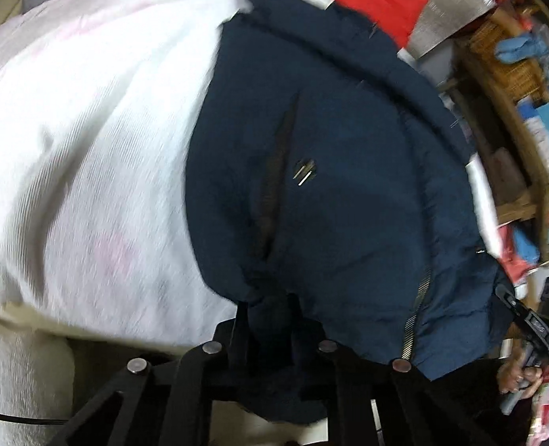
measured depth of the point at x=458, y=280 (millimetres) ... 200
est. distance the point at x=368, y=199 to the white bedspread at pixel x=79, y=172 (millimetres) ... 189
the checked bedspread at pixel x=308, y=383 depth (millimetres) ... not in view
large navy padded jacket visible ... yes
